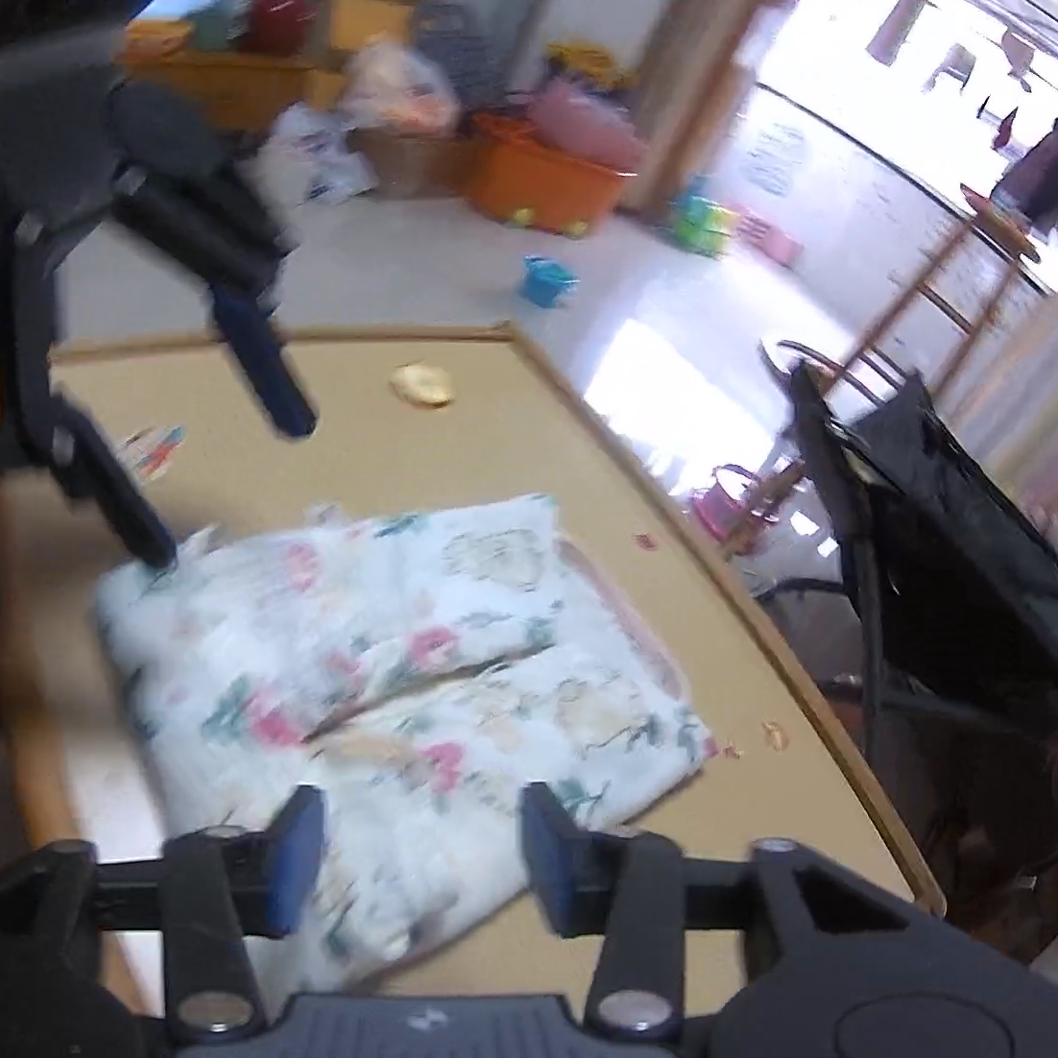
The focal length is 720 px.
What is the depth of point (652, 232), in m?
2.604
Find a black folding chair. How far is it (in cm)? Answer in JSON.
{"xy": [935, 531], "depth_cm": 61.2}
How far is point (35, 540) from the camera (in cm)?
26.9
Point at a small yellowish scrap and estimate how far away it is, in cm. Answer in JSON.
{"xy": [424, 385], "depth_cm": 42.5}
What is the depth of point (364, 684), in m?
0.262
